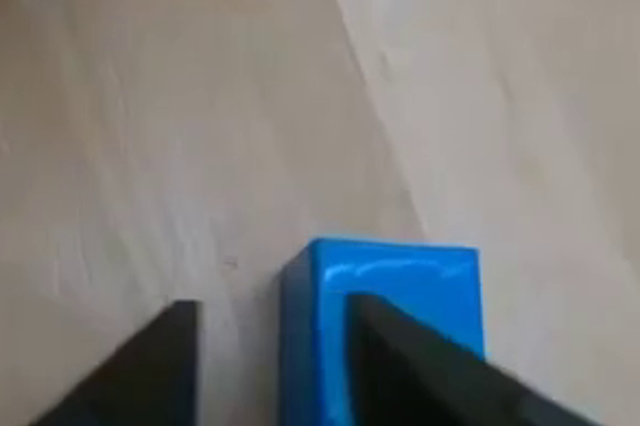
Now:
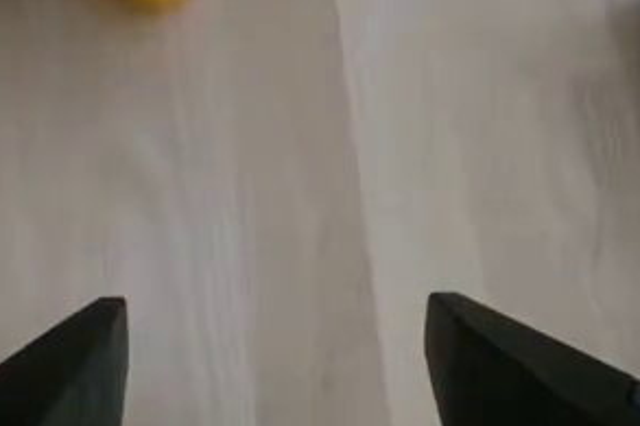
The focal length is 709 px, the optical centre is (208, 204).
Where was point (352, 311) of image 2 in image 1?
out of view
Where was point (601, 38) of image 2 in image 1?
out of view
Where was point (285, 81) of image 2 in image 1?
[256, 97]
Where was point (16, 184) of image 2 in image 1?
out of view
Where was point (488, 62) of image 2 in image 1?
out of view
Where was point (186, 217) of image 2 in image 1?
hidden
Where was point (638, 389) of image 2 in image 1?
on the gripper
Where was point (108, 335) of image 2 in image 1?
on the gripper
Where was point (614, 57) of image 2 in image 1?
out of view
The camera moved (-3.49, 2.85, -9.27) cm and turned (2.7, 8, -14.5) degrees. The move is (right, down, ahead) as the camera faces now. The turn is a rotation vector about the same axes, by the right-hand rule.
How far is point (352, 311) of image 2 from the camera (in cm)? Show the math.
Match in image 1: out of view, so can't triangulate
Depth by eye ≈ 24.3 cm
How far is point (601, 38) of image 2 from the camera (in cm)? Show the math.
Match in image 1: out of view, so can't triangulate
Depth by eye ≈ 31.5 cm
